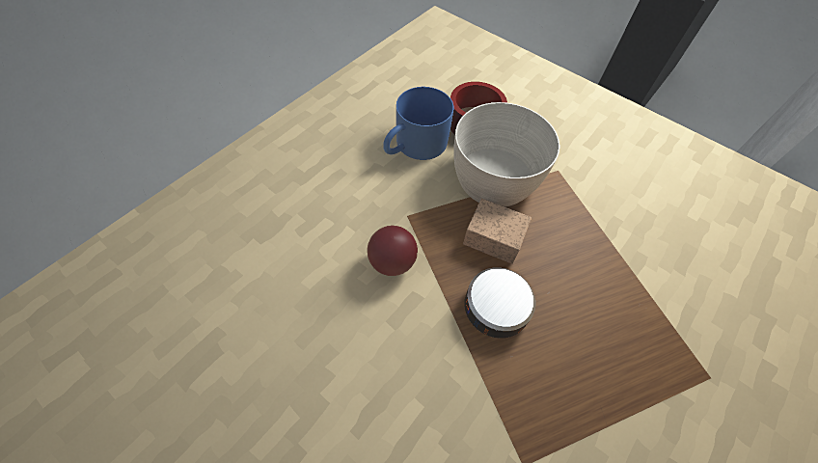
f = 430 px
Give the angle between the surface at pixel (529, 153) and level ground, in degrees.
73 deg
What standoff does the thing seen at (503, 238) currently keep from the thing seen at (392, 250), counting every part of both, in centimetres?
7 cm
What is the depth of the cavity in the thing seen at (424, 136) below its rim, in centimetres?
7 cm
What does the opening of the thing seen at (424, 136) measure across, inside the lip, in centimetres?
9 cm
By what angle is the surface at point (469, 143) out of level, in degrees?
74 deg
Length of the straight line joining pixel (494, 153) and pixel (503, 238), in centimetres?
19 cm
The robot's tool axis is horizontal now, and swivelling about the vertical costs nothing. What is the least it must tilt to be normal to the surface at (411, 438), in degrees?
90 deg
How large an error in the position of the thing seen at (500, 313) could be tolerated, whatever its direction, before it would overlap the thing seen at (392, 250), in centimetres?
8 cm
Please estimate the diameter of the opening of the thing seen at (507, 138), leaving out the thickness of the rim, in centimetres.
14 cm
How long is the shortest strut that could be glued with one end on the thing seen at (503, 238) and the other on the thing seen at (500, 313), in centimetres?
3 cm
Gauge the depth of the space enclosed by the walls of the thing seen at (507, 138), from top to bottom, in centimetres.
8 cm
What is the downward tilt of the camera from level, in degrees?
58 deg
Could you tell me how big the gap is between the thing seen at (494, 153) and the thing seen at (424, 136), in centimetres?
2 cm
